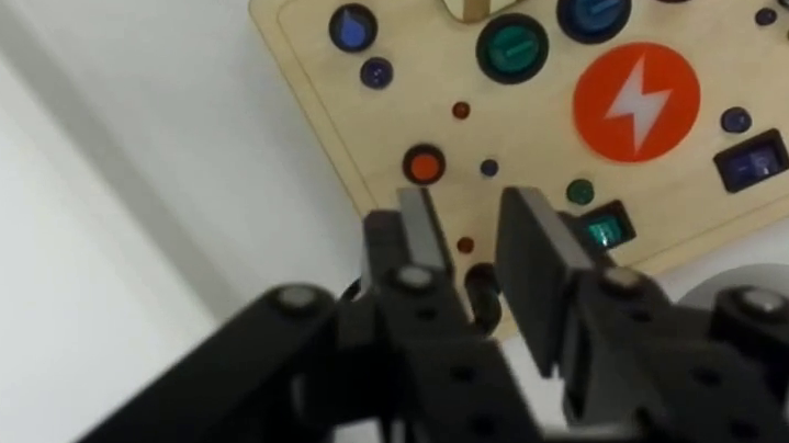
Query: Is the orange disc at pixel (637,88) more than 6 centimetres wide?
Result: No.
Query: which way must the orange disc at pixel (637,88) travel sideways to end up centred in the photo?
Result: left
